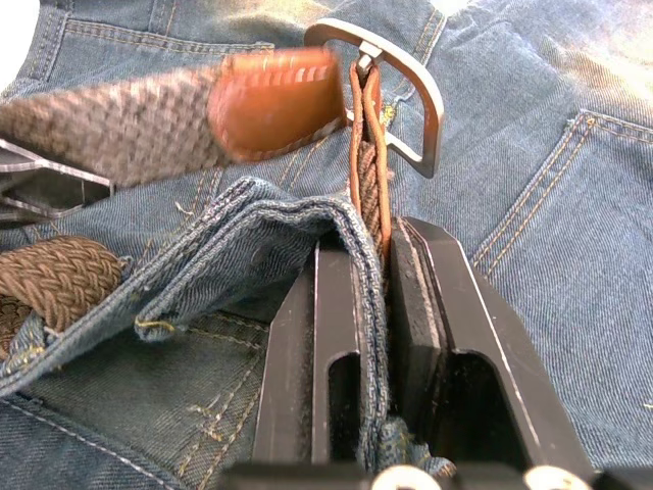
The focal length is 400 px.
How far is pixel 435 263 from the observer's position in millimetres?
69

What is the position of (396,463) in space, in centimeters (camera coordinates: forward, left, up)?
(6.1, -1.1, -3.4)

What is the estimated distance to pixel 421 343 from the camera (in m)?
0.058

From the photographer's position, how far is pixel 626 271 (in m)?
0.119

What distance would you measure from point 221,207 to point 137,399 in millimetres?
57

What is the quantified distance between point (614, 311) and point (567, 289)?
0.044 ft

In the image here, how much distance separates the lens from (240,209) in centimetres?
8.8

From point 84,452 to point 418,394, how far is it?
0.087 meters

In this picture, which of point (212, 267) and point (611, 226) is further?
point (611, 226)

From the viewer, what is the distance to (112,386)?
0.106 metres

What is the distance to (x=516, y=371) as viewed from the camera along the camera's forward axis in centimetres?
5.6

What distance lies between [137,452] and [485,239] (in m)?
0.114

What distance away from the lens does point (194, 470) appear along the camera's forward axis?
93mm

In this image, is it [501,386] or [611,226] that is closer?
[501,386]

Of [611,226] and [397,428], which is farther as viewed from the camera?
[611,226]

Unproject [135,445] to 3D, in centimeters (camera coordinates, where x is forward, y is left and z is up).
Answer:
(9.7, 4.7, -5.0)

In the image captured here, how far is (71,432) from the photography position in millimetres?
100

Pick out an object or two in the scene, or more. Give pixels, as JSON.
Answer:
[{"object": "silver buckle", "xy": [394, 87]}]
